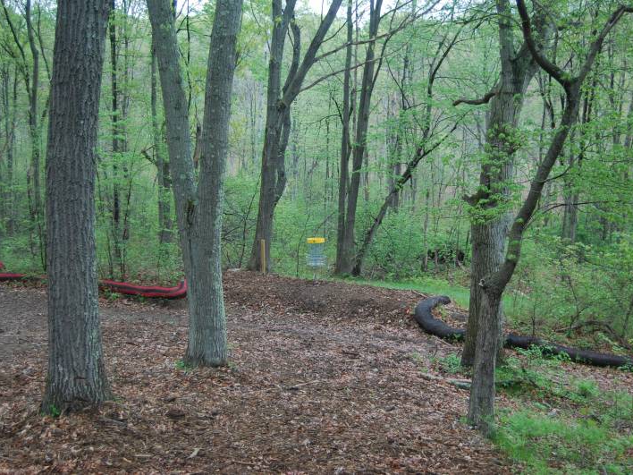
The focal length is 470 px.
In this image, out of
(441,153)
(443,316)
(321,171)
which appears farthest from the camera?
(321,171)

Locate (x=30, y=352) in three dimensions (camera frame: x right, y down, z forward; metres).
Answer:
(-3.82, 1.54, 6.33)

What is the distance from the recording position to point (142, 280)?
39.1ft

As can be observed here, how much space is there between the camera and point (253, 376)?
18.2 feet

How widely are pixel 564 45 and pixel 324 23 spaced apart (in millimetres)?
7475

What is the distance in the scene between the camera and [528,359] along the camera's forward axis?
7.27 m

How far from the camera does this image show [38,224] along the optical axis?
40.3ft

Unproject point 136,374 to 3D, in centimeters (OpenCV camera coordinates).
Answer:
(-203, 154, 530)

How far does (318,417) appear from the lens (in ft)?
15.0

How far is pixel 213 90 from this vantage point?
5121 millimetres

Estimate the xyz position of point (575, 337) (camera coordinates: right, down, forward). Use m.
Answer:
(5.47, 2.12, 9.73)

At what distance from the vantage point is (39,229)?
12225mm

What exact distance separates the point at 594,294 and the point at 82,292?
9.58 m

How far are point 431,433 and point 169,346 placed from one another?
13.3 ft

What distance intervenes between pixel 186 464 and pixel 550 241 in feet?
16.5

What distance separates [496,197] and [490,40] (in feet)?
47.4

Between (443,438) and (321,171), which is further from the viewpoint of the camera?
(321,171)

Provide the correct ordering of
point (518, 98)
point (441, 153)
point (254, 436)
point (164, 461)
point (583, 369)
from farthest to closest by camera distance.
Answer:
1. point (441, 153)
2. point (583, 369)
3. point (518, 98)
4. point (254, 436)
5. point (164, 461)

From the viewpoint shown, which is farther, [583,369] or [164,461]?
[583,369]

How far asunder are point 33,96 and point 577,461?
16339 millimetres

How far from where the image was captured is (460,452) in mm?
4069

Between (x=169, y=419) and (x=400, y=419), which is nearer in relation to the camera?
(x=169, y=419)

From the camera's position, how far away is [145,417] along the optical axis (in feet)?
12.8
